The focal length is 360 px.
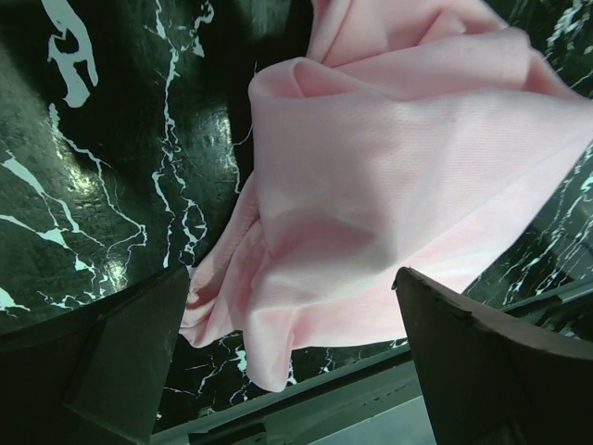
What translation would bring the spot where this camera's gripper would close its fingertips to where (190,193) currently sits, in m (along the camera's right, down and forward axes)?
(-0.049, -0.035, 0.020)

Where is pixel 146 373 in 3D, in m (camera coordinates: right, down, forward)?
(-0.045, 0.044, 0.107)

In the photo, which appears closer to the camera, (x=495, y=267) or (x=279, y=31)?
(x=279, y=31)

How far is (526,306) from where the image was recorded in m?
0.463

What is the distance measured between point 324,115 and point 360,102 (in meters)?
0.013

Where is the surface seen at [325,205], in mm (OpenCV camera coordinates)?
(11, -8, 139)

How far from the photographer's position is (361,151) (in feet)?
0.405

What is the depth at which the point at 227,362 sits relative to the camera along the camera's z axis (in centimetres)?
27.1

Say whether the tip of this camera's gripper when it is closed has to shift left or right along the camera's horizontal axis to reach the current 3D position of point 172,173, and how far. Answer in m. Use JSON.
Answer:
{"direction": "left", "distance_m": 0.054}

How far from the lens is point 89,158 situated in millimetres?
142

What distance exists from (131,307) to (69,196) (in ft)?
0.263

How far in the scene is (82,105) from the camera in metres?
0.130

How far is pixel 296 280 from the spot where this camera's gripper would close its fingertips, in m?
0.014

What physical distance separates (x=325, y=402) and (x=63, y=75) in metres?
0.380

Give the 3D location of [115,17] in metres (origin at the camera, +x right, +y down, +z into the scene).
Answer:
(-0.060, -0.069, 0.118)

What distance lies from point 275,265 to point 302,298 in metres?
0.020

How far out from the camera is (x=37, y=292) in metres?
0.170

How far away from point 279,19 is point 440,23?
0.069 metres

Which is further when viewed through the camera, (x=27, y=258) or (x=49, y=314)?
(x=49, y=314)

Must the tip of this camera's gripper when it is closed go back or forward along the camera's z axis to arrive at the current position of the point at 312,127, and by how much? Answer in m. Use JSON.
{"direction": "back", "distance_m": 0.024}

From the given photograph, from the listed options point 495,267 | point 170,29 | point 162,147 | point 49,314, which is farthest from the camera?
point 495,267

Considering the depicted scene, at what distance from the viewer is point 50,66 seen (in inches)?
4.69

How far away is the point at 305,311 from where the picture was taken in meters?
0.219

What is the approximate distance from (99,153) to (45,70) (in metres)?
0.033

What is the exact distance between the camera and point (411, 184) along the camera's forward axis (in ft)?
0.434

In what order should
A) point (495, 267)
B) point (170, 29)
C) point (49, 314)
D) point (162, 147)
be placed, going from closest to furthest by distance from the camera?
point (170, 29) → point (162, 147) → point (49, 314) → point (495, 267)
